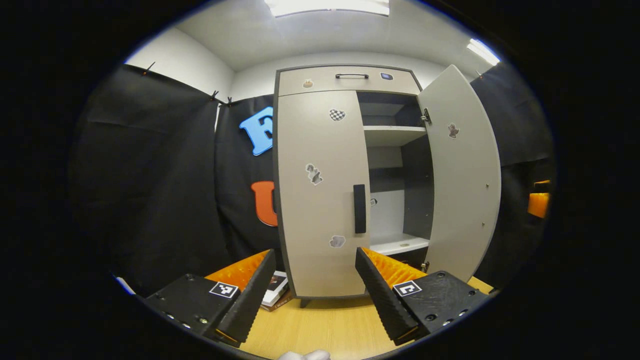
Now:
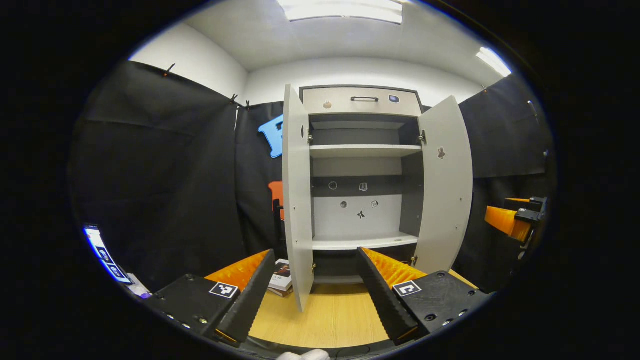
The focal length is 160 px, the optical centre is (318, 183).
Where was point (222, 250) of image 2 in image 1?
[209, 258]
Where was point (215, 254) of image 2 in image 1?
[201, 264]
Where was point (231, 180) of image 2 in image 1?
[212, 182]
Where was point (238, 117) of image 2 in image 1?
[219, 114]
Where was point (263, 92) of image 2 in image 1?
[248, 89]
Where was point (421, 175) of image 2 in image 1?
[423, 164]
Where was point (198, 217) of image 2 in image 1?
[179, 223]
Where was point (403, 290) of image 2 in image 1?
on the gripper
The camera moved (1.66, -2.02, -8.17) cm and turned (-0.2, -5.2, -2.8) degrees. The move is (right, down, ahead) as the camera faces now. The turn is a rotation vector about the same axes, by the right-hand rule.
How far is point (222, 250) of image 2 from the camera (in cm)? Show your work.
In image 1: (209, 258)
Lens distortion: too large to triangulate
Depth by eye ~ 83.9 cm
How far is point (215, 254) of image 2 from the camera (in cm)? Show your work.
In image 1: (201, 264)
Lens distortion: too large to triangulate
Depth by eye ~ 76.9 cm
